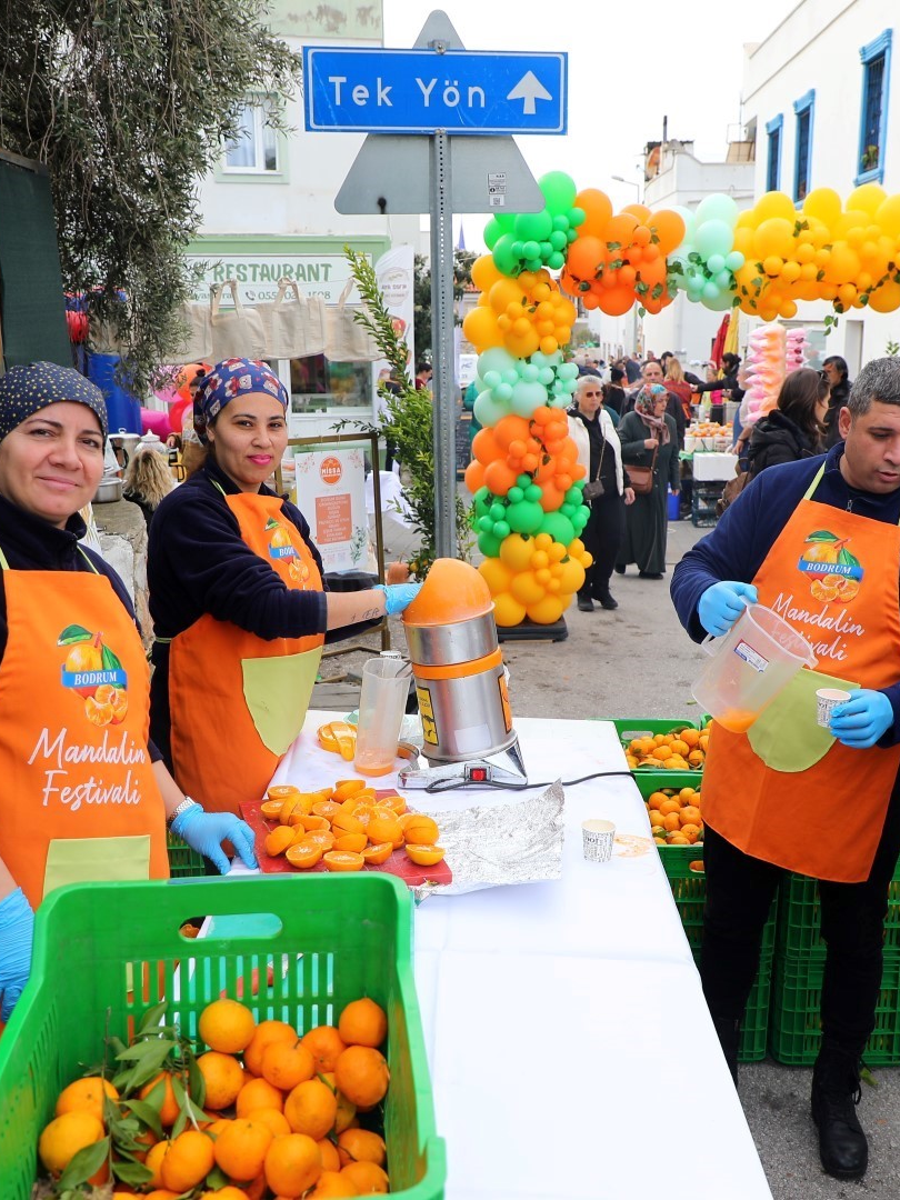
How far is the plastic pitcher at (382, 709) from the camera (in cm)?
303.7
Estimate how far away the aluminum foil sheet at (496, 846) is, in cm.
247.5
